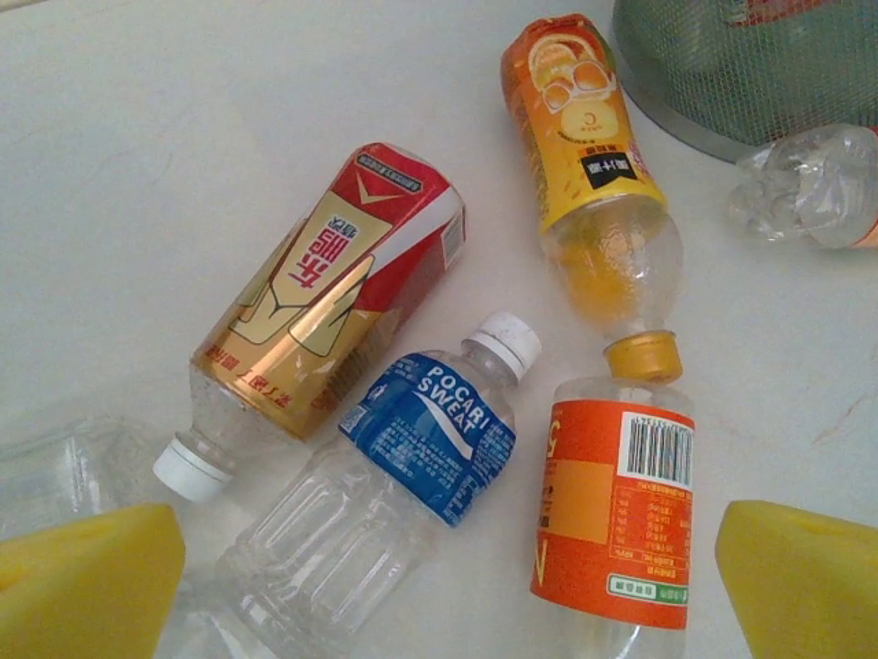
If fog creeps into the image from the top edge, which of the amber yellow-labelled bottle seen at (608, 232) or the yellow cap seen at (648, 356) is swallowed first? the amber yellow-labelled bottle
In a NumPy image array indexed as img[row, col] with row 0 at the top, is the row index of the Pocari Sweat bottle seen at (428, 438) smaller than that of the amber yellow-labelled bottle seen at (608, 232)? no
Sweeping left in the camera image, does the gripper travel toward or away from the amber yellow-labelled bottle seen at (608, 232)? away from
